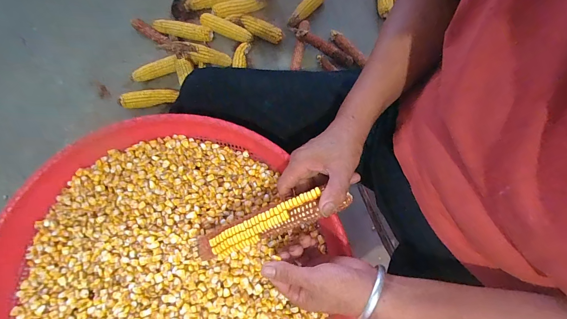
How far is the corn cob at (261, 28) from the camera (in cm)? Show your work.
Opposite edges: (239, 18), (282, 38)
Physical size ≈ 15.8 cm
Size in pixels = sqrt((282 - 239)^2 + (38 - 18)^2) = 47 px
Focal length ≈ 280 px
Distance = focal length * physical size / size in pixels = 280 * 15.8 / 47 = 94.1 cm
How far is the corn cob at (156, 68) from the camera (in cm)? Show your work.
Opposite edges: (131, 77), (175, 63)
Physical size ≈ 14.6 cm
Size in pixels = sqrt((175 - 131)^2 + (77 - 63)^2) = 46 px
Distance = focal length * physical size / size in pixels = 280 * 14.6 / 46 = 88.9 cm
